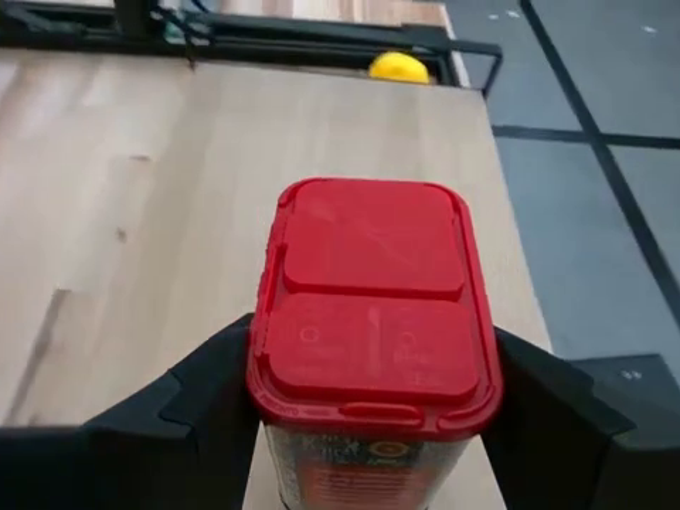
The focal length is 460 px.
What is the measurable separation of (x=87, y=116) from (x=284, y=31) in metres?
0.26

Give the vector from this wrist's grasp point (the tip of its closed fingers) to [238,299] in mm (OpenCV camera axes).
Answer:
(-53, 1, 97)

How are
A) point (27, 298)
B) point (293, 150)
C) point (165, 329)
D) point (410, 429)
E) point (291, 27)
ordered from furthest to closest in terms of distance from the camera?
point (291, 27) → point (27, 298) → point (293, 150) → point (165, 329) → point (410, 429)

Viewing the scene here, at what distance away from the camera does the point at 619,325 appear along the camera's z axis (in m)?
1.31

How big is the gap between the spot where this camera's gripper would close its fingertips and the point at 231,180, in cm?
16.4

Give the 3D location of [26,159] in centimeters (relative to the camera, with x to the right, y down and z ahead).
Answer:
(-30.7, -9.3, 43.3)

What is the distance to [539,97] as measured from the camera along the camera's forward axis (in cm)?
190.8

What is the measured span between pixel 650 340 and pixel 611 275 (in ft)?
0.71

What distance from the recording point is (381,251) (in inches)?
3.84

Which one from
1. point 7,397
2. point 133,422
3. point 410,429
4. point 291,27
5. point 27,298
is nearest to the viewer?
point 133,422

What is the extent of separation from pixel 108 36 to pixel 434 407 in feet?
2.02

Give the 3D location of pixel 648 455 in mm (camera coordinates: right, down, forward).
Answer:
(36, 23, 54)

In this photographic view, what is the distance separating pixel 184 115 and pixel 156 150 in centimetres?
20.6

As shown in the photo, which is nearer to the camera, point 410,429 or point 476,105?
point 410,429

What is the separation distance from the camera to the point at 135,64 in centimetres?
53.7

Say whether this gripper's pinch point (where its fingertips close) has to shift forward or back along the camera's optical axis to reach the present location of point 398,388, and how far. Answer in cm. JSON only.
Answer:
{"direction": "back", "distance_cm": 3.2}

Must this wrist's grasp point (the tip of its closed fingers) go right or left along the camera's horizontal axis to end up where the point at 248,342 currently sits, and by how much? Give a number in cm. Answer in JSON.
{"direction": "left", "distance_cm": 2.4}

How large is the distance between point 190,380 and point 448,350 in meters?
0.04

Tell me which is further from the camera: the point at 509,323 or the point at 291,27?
the point at 291,27

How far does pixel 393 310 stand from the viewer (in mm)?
88

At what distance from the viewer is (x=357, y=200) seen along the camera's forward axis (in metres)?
0.11

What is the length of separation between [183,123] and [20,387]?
0.22 metres

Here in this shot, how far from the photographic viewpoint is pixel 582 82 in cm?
200.0

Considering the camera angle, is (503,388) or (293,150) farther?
(293,150)

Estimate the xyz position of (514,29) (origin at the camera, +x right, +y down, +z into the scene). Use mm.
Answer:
(836, -1083, 2220)

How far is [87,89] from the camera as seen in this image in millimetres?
501

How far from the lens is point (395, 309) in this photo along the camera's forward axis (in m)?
0.09
